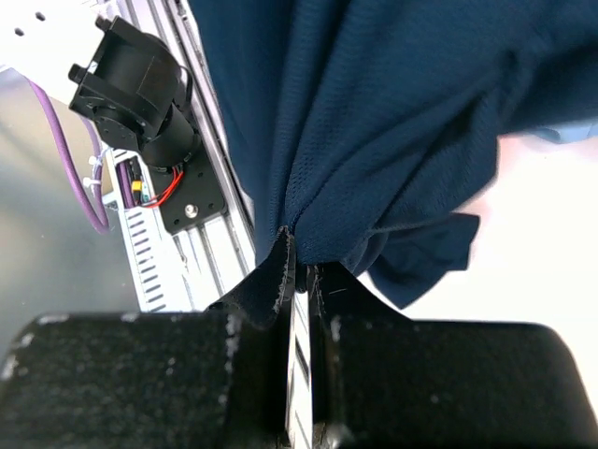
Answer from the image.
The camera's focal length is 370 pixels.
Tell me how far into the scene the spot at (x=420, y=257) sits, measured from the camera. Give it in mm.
332 mm.
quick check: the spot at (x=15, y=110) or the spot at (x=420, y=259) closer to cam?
The spot at (x=420, y=259).
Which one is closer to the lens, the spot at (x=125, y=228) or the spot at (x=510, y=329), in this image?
The spot at (x=510, y=329).
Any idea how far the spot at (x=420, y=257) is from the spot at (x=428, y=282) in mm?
23 mm.
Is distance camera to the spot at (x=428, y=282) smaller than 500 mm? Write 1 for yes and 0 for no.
1
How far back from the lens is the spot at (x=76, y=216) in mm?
441 mm.
